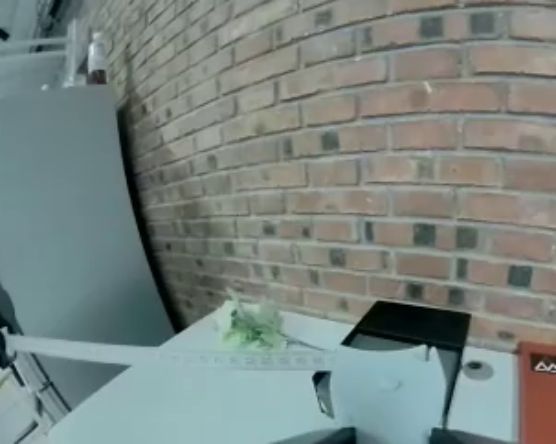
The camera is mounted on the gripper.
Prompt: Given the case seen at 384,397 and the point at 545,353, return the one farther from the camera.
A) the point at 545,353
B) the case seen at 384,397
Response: A)

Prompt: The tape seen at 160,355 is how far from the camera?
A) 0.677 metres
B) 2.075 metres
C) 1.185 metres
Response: A)

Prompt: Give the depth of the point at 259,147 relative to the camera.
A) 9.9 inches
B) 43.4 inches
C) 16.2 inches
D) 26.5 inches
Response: D)

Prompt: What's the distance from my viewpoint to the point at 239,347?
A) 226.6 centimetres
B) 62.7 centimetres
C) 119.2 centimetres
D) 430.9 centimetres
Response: B)

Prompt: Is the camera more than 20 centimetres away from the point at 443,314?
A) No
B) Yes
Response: B)

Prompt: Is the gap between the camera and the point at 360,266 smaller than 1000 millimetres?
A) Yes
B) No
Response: A)

